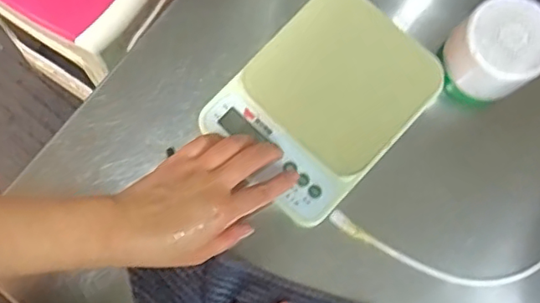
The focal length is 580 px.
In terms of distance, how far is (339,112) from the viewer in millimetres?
523

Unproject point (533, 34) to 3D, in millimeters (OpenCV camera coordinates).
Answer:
(214, -95, 476)

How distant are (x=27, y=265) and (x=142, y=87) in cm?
20.9

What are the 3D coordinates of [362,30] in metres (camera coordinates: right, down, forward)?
(0.083, -0.108, 0.520)

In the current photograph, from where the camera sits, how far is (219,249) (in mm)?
480

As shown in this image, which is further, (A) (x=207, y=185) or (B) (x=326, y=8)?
(B) (x=326, y=8)

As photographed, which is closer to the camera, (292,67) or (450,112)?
(292,67)

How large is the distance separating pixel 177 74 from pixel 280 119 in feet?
0.355

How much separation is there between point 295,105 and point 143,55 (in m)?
0.157

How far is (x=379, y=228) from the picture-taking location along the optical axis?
1.867 feet

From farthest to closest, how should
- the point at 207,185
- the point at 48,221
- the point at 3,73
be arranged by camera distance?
1. the point at 3,73
2. the point at 207,185
3. the point at 48,221

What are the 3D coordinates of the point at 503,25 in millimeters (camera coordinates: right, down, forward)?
(191, -103, 478)

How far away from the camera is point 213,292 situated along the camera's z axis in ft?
1.649

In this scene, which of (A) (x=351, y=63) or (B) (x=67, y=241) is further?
(A) (x=351, y=63)

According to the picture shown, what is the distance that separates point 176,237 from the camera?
0.443 m

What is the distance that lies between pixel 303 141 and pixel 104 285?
302 mm

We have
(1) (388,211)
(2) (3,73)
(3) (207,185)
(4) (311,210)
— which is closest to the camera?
(3) (207,185)

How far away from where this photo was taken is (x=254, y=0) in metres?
0.550

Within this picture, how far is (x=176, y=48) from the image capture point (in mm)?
549

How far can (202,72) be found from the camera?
54.3 centimetres

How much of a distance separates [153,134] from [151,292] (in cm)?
14.3

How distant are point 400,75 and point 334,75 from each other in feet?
0.190

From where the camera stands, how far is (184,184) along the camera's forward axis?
45.5 centimetres
